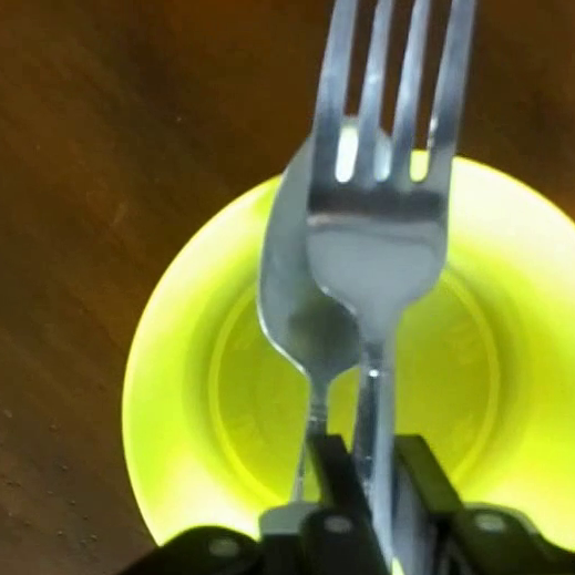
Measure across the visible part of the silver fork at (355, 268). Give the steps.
Actual span ≈ 2.5 cm
Edge pixels: (310, 263), (436, 278)
Span in pixels = √((436 - 310)² + (278 - 263)²) = 127 px
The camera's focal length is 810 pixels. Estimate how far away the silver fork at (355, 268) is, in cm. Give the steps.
Distance from the camera = focal length × actual span / span in pixels = 810 × 2.5 / 127 = 15.9 cm
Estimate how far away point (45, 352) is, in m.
0.233
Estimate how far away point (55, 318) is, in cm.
23.1
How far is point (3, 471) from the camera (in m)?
0.241
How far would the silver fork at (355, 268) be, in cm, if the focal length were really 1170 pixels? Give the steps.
Distance from the camera = focal length × actual span / span in pixels = 1170 × 2.5 / 127 = 23.0 cm
